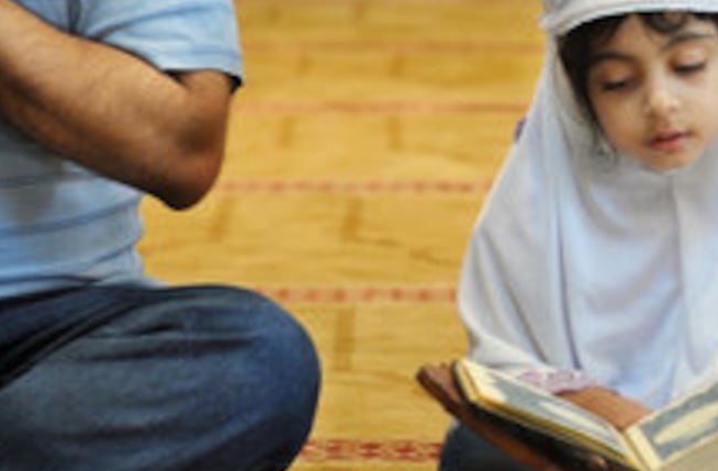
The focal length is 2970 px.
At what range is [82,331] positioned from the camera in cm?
273

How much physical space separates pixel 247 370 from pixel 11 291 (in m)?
0.26

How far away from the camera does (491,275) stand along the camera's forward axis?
266cm

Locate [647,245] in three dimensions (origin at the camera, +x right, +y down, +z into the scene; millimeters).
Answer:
(258, 9, 2662)

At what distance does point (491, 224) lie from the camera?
267 cm

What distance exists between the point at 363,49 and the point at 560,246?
3570 millimetres

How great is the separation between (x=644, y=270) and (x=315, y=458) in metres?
0.58

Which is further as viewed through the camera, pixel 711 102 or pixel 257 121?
pixel 257 121

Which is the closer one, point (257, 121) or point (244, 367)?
point (244, 367)

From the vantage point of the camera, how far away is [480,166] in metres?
4.86

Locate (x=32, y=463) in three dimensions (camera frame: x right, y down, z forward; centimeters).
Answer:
(-29, 20, 263)

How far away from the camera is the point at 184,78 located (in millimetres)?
2676

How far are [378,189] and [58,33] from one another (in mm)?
2042

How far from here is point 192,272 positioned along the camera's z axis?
4033mm

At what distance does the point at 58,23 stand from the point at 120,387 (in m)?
0.35

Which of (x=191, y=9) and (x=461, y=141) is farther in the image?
(x=461, y=141)

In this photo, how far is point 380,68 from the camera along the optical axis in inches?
234

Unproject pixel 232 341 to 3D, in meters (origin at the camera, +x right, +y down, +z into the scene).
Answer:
(-0.11, 0.09, 2.65)

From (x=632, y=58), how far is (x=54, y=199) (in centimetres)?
57

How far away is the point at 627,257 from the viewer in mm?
2656

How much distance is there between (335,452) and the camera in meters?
3.14
